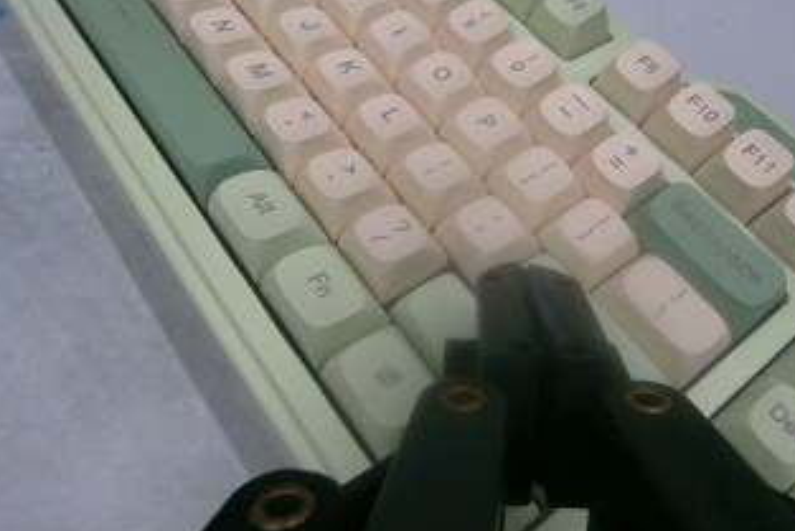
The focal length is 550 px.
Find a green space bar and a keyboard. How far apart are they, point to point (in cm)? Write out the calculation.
Green space bar: pixel (194, 128), depth ≈ 12.3 cm
Keyboard: pixel (372, 143), depth ≈ 12.9 cm
Offset across the image ≈ 3.9 cm
Depth offset = 12.9 - 12.3 = 0.6 cm
Distance = √(offset across the image² + depth offset²) = √(3.9² + 0.6²) = 3.9 cm
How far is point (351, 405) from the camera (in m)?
0.10
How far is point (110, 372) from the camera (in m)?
0.12
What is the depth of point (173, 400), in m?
0.12
